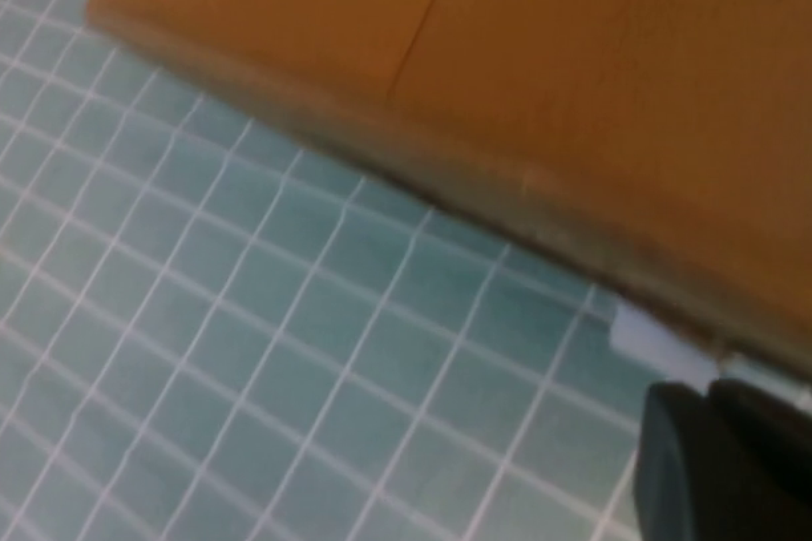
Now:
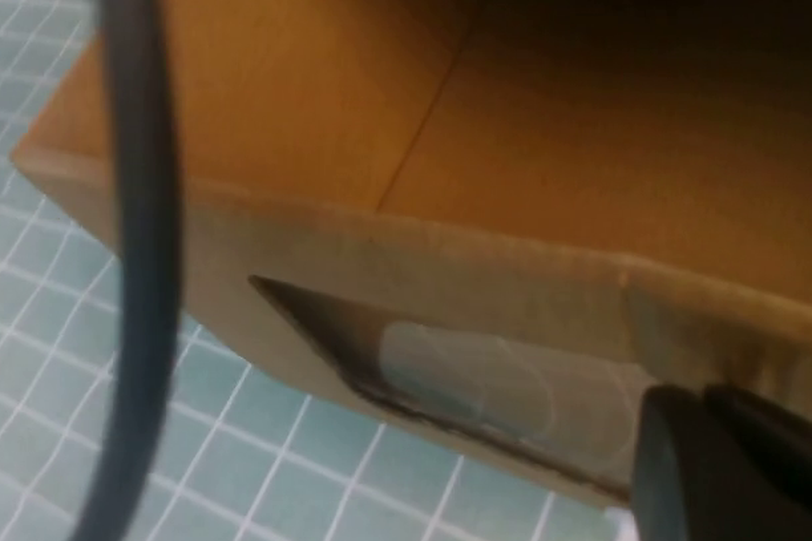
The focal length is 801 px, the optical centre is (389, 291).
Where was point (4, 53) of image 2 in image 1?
out of view
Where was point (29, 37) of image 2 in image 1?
out of view
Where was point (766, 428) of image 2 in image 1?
on the gripper
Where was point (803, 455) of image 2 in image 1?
on the gripper
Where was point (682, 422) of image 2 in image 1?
on the gripper
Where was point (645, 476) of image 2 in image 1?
on the gripper
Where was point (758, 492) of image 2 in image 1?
on the gripper
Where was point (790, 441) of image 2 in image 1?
on the gripper
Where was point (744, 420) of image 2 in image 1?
on the gripper
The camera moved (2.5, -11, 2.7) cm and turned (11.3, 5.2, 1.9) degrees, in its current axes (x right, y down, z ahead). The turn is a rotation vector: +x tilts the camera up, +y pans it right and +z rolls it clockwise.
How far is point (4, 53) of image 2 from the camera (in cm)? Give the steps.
In image 1: out of view, so can't triangulate
Depth ≈ 77.0 cm
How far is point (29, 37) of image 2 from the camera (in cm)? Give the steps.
In image 1: out of view, so can't triangulate
Depth ≈ 76.9 cm
